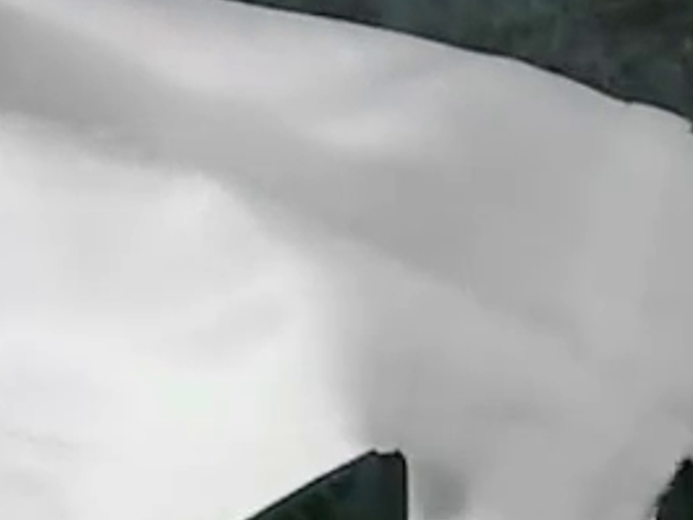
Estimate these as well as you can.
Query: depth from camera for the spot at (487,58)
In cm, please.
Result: about 13.8 centimeters
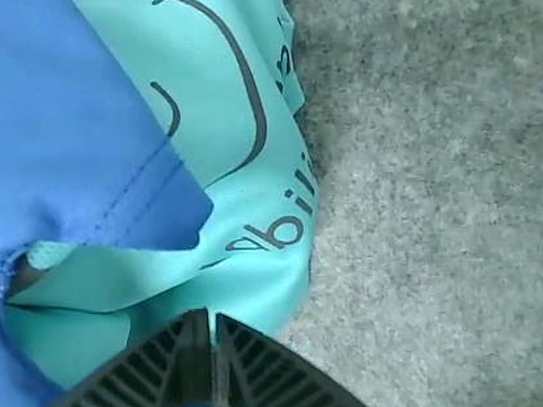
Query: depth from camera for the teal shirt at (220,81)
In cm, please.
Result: about 15.9 centimeters
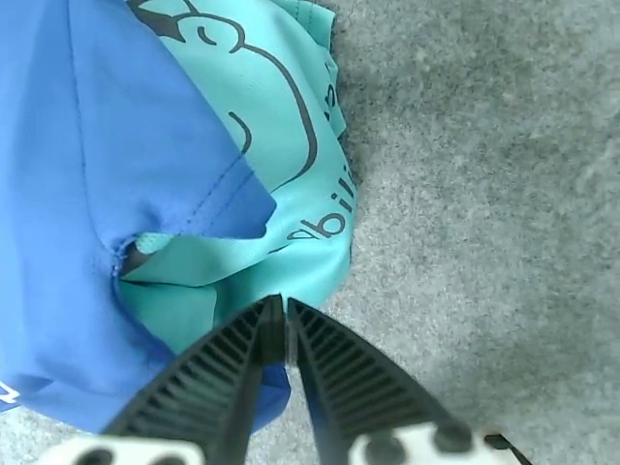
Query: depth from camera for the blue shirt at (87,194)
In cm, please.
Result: about 11.7 centimeters
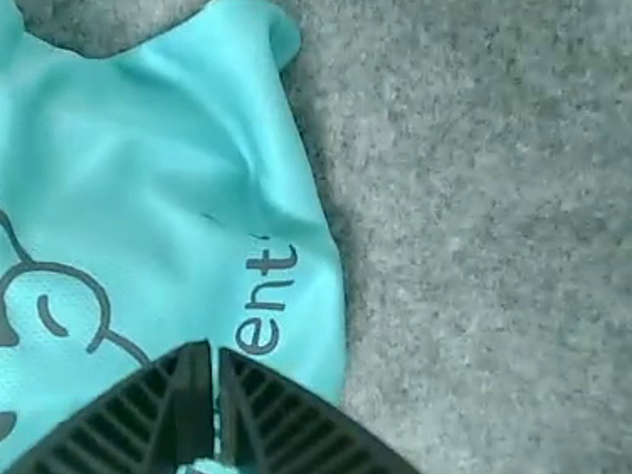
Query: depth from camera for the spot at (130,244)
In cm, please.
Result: about 19.1 centimeters
